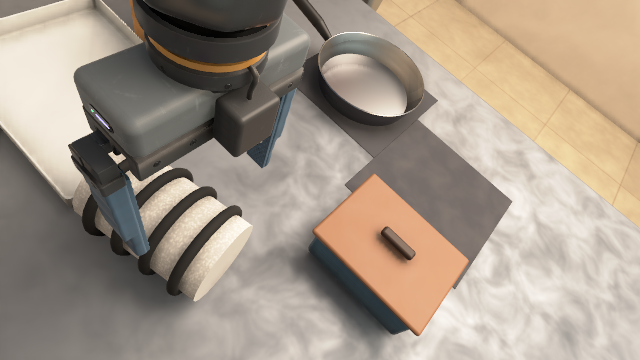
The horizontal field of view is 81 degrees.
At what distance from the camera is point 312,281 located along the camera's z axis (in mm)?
494

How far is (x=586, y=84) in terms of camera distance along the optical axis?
7.530ft

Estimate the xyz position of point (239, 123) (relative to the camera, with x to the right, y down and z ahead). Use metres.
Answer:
(-0.043, -0.030, 0.201)

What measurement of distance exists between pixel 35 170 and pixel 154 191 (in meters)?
0.207

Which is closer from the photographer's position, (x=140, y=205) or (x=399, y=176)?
(x=140, y=205)

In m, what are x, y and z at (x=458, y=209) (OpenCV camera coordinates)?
(0.226, 0.048, 0.617)

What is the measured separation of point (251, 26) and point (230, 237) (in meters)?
0.261

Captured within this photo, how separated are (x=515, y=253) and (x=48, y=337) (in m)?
0.635

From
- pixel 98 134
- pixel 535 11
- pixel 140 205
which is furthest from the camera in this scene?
pixel 535 11

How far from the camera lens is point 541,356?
0.531 m

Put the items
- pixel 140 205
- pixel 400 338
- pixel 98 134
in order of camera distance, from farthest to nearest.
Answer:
pixel 400 338, pixel 140 205, pixel 98 134

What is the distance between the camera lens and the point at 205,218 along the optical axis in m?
0.387

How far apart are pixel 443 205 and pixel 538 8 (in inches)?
87.83

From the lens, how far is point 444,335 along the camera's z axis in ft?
1.663

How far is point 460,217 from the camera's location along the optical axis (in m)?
0.610

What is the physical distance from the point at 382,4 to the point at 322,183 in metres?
2.033

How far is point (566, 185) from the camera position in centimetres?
72.5

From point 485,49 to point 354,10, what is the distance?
183.8 centimetres

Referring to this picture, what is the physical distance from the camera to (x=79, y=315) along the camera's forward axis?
40.5 cm

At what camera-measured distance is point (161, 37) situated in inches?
6.51

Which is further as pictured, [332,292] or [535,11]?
[535,11]

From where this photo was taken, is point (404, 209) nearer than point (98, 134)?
No

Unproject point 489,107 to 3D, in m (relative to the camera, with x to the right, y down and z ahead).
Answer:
(0.350, -0.150, 0.780)
